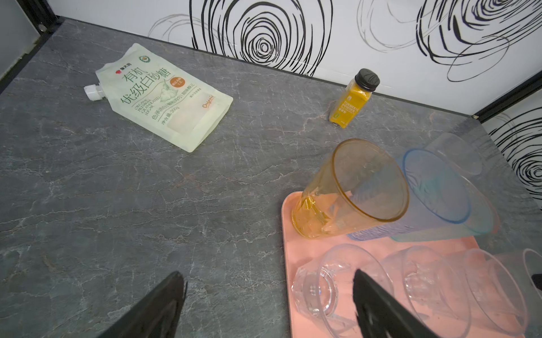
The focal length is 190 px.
Q1. Which direction, right or left as seen in the image, should the pale pouch be nudged to get it farther from the yellow bottle at pixel (x=364, y=83)?
A1. Left.

Q2. Turn the picture a quarter turn clockwise: would the yellow bottle at pixel (x=364, y=83) be above or below the pale pouch?
A2. Below.

